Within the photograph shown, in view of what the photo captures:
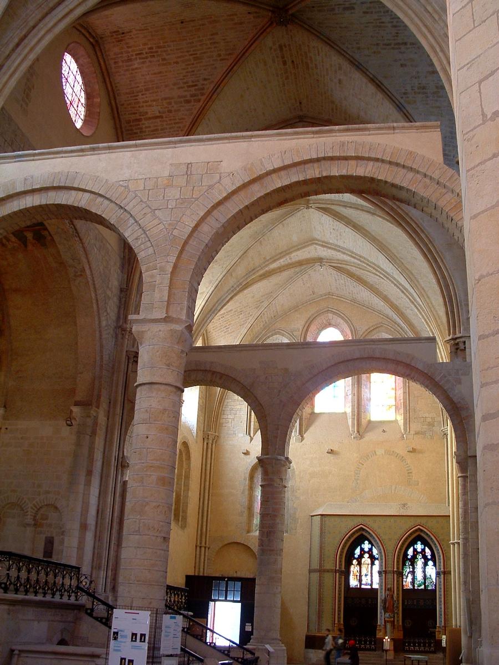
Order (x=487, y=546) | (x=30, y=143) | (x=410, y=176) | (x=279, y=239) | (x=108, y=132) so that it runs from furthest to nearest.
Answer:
(x=279, y=239) → (x=108, y=132) → (x=30, y=143) → (x=410, y=176) → (x=487, y=546)

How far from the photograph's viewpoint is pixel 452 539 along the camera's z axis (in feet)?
55.0

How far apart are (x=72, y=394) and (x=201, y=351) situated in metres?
2.61

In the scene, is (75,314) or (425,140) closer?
(425,140)

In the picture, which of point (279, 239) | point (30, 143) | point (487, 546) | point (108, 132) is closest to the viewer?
point (487, 546)

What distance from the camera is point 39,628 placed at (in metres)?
9.50

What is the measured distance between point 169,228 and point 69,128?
565 centimetres

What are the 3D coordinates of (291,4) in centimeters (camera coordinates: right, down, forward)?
(80, -628, 1441)

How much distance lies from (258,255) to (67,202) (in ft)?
35.0

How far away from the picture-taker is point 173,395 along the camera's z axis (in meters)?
8.63

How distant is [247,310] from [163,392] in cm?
1420

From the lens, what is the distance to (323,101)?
16.3m

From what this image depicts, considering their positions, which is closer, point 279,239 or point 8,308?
point 8,308

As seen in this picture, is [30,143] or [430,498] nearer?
[30,143]

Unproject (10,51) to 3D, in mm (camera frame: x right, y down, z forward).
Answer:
(-3692, -4352, 11641)

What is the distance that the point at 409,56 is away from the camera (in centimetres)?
1441

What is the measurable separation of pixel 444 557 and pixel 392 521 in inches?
62.0

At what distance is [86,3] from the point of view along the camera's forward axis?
1213cm

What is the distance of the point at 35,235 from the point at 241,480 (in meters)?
11.3

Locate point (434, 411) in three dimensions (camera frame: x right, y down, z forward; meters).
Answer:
(5.18, 2.21, 21.08)

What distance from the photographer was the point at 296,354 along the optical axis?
14.4m

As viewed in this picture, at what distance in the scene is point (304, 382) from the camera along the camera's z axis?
46.5ft

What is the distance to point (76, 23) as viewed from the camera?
46.1 ft
